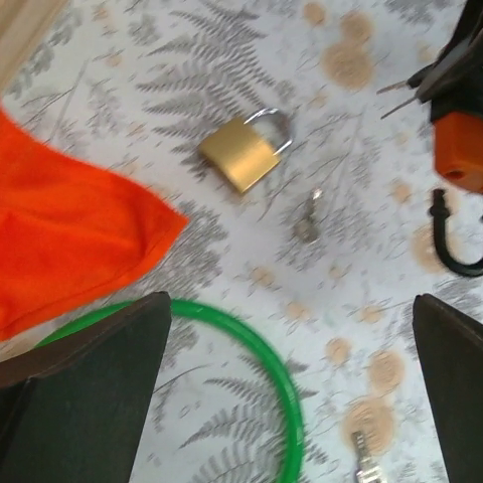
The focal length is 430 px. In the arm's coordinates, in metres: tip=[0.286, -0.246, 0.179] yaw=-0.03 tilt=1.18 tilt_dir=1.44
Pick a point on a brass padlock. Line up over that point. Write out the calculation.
Brass padlock: pixel (234, 148)
Spot straight below the gripper: (240, 337)
Error right in the picture ≈ -0.012 m
Error up in the picture ≈ 0.132 m
Picture right, in the arm's axes = (cos(yaw), sin(yaw)) = (cos(-0.03), sin(-0.03)) = (1.000, -0.030)
Picture up, in the arm's axes = (-sin(yaw), cos(yaw)) = (0.030, 1.000)
Move = error right * picture right + error up * picture up = -0.012 * (1.000, -0.030) + 0.132 * (0.030, 1.000) = (-0.008, 0.132) m
Target = tip + move = (0.286, -0.246) + (-0.008, 0.132) = (0.278, -0.114) m
Length of the move = sqrt((-0.008)^2 + 0.132^2) = 0.132 m
Lined up before moving (within 0.02 m)? 0.132 >= 0.02, so no
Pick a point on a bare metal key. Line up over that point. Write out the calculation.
Bare metal key: pixel (368, 465)
Spot straight below the gripper: (240, 337)
Error right in the picture ≈ 0.095 m
Error up in the picture ≈ -0.085 m
Picture right, in the arm's axes = (cos(yaw), sin(yaw)) = (cos(-0.03), sin(-0.03)) = (1.000, -0.030)
Picture up, in the arm's axes = (-sin(yaw), cos(yaw)) = (0.030, 1.000)
Move = error right * picture right + error up * picture up = 0.095 * (1.000, -0.030) + (-0.085) * (0.030, 1.000) = (0.092, -0.088) m
Target = tip + move = (0.286, -0.246) + (0.092, -0.088) = (0.378, -0.334) m
Length of the move = sqrt(0.092^2 + (-0.088)^2) = 0.127 m
Lined up before moving (within 0.02 m)? 0.127 >= 0.02, so no
